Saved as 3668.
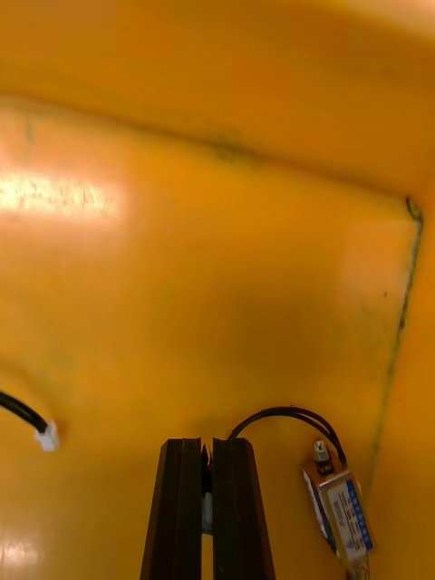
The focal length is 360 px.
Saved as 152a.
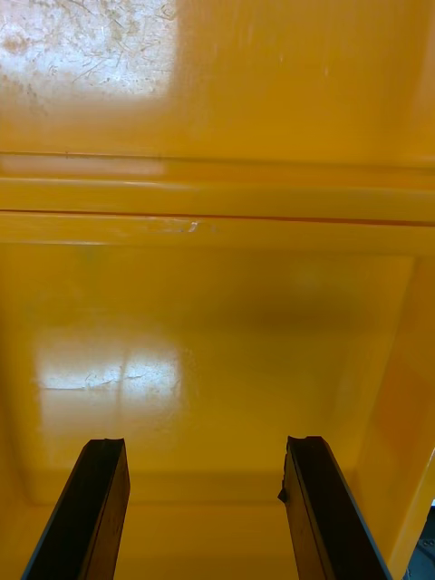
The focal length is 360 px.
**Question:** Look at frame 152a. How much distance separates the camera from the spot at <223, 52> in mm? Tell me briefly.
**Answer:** Roughly 194 mm.

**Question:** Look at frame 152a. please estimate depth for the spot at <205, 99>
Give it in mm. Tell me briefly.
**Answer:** Its depth is about 203 mm.

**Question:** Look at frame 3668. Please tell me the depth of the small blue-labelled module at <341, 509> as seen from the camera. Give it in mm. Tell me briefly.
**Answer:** About 119 mm from the camera.

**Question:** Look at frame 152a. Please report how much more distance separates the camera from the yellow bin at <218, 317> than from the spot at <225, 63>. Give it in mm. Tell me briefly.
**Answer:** 60 mm behind.

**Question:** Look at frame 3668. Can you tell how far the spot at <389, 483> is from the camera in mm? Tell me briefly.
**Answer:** Approximately 129 mm.

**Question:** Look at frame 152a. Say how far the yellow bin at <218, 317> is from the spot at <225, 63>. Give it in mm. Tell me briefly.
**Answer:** It's about 159 mm.

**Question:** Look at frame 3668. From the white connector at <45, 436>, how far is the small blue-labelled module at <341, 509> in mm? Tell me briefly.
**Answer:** The distance is about 101 mm.

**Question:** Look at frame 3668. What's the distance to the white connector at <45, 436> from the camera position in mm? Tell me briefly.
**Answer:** The camera is 109 mm from the white connector at <45, 436>.

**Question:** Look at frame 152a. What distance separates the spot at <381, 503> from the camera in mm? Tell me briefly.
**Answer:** The spot at <381, 503> sits about 286 mm away.

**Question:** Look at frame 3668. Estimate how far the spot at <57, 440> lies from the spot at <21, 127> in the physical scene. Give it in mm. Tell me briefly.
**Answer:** I get 100 mm.

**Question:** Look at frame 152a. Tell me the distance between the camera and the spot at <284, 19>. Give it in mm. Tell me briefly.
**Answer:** Roughly 189 mm.

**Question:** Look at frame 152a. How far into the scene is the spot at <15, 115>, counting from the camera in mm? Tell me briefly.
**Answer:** 202 mm, roughly.

